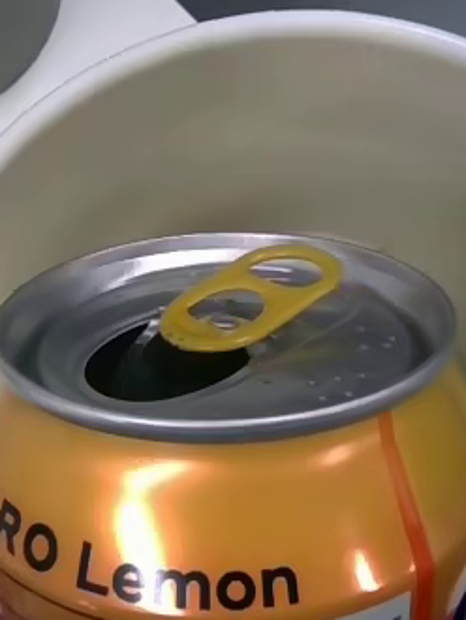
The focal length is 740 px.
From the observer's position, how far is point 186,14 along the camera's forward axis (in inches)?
16.94

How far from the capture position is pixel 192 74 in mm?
191

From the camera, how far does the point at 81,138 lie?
0.196 m

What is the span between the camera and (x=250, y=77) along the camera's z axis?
0.199 metres

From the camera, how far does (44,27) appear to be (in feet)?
1.359

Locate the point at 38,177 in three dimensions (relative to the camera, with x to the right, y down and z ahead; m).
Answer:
(-0.052, -0.036, 0.197)

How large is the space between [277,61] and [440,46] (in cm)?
4.2

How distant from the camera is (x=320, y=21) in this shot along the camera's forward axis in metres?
0.175

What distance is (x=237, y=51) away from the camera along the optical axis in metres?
0.185

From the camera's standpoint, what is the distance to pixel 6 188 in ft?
0.625

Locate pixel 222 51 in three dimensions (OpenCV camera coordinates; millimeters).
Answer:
(-3, -65, 183)

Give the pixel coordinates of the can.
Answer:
(218,515)

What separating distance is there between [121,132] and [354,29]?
6.9cm
